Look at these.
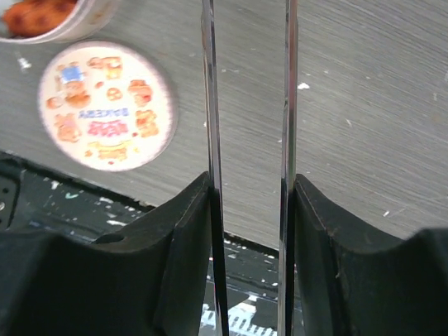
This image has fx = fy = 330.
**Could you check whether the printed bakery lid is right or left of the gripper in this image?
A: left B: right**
A

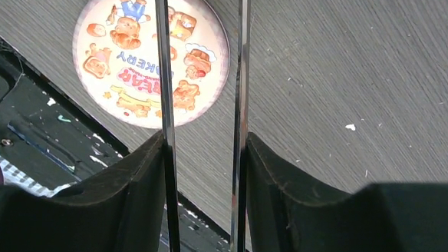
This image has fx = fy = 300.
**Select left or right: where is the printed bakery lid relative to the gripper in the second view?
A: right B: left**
B

